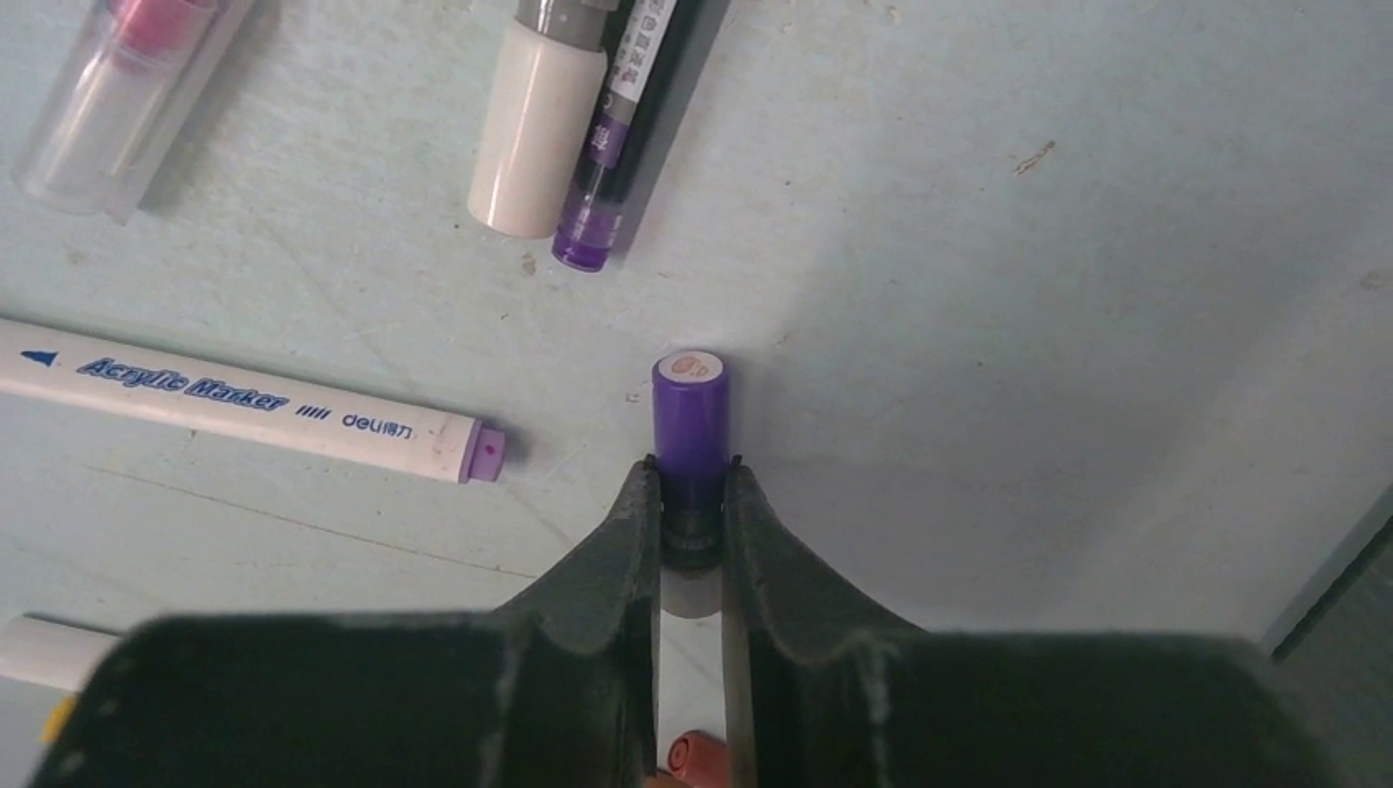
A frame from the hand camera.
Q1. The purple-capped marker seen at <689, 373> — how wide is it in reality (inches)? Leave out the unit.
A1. 0.5

